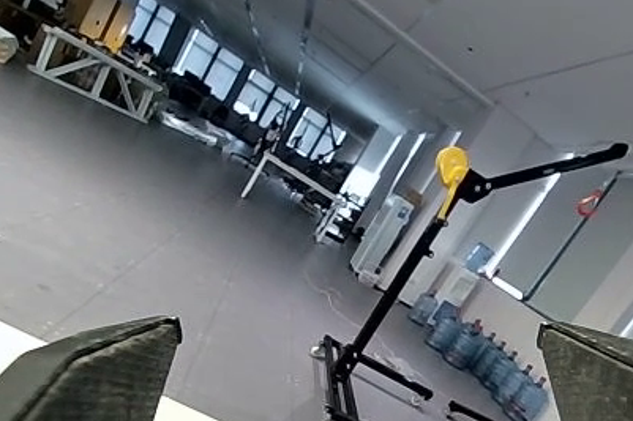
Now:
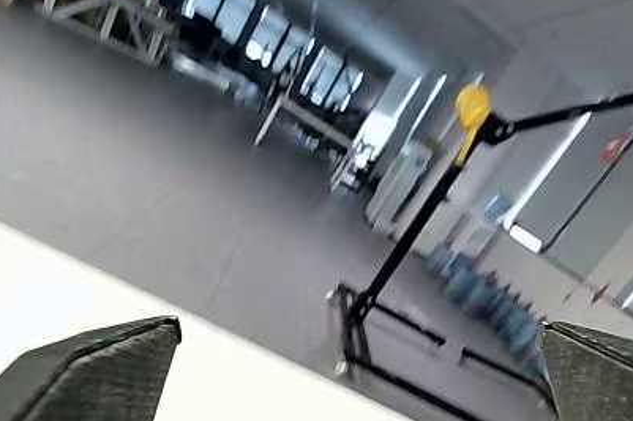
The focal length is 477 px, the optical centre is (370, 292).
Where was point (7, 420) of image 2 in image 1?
on the gripper
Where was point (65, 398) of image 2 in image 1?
on the gripper
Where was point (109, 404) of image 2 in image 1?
on the gripper
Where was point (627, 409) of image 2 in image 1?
on the gripper
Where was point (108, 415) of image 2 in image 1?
on the gripper
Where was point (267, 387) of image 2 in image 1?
out of view
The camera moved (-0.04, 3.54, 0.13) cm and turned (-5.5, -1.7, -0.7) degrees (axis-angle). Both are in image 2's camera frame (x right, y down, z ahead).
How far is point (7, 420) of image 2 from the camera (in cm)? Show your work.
In image 1: it moves with the camera, so can't triangulate
Depth by eye ≈ 5.7 cm
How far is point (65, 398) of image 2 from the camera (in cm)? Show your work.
In image 1: it moves with the camera, so can't triangulate
Depth by eye ≈ 6.4 cm
